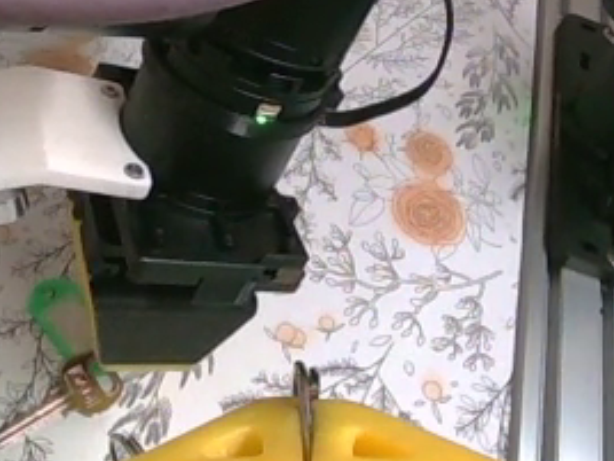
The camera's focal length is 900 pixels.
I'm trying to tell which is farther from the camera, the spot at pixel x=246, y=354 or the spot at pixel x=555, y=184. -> The spot at pixel x=555, y=184.
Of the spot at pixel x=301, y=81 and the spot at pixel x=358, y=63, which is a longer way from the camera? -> The spot at pixel x=358, y=63.
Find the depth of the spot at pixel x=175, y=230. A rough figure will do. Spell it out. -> Twenty-seven centimetres.
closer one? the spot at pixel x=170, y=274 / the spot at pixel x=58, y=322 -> The spot at pixel x=170, y=274.
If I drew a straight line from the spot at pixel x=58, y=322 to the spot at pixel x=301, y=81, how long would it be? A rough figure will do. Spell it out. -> Seventeen centimetres.
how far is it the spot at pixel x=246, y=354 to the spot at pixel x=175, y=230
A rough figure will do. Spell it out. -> Fourteen centimetres.
